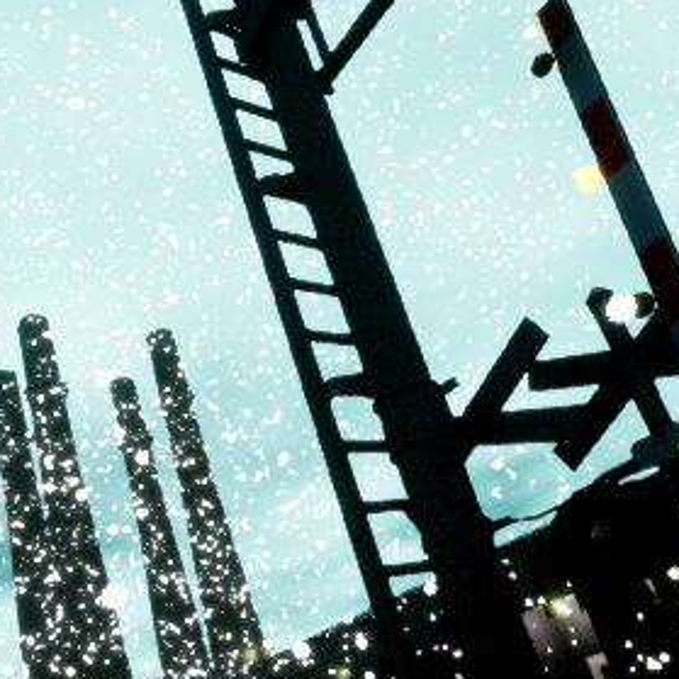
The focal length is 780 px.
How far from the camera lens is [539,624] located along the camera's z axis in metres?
32.2

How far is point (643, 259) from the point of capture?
19.7 feet

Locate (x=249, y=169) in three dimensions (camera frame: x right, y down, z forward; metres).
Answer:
(-0.75, -1.31, 6.58)

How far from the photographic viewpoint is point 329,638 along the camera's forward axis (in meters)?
40.3

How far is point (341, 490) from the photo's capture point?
17.5ft

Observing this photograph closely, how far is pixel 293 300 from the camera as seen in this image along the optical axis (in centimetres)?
600

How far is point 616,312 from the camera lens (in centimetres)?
235

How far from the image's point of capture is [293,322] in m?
5.94

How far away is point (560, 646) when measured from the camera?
32263 mm

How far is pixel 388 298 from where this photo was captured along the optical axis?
18.8 ft
